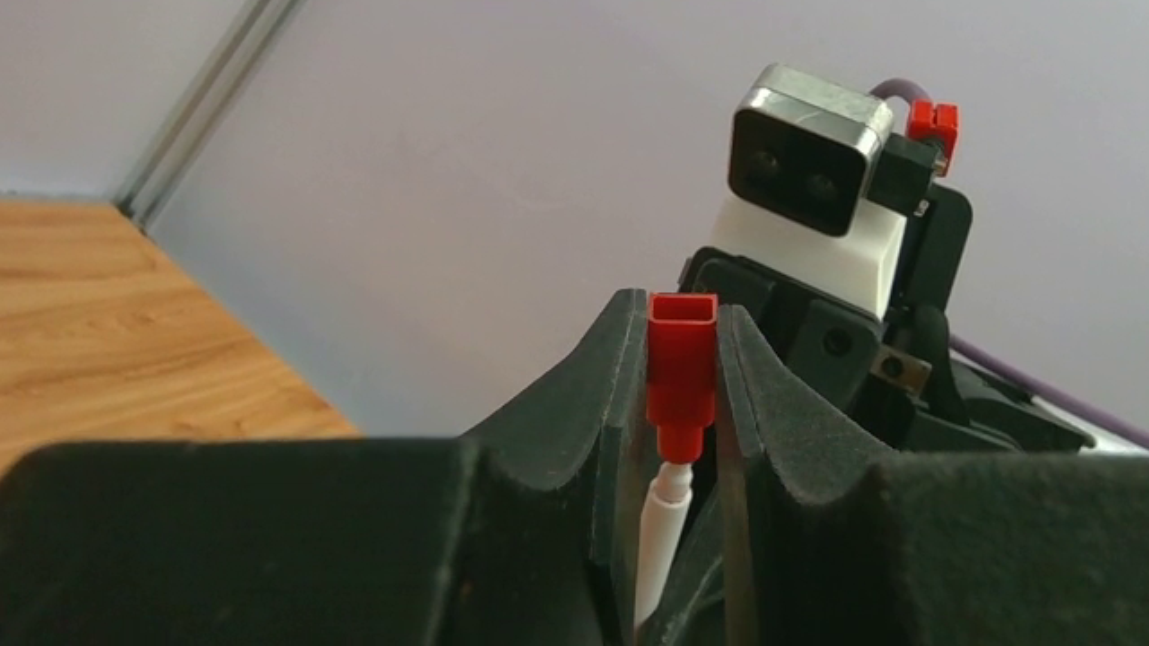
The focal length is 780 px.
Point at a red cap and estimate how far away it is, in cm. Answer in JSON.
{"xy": [684, 314], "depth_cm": 13.8}
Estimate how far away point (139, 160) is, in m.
0.745
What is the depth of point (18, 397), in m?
0.463
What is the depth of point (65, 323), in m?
0.542
